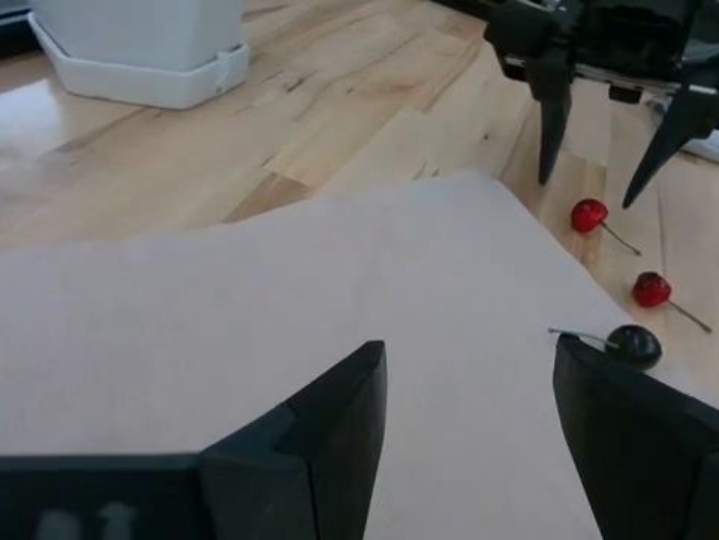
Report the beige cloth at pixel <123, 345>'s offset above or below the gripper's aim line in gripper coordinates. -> down by 3.6 centimetres
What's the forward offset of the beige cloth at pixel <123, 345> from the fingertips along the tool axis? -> 7.3 centimetres
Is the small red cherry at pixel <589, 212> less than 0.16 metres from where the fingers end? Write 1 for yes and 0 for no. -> 0
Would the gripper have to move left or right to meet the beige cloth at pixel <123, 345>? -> left
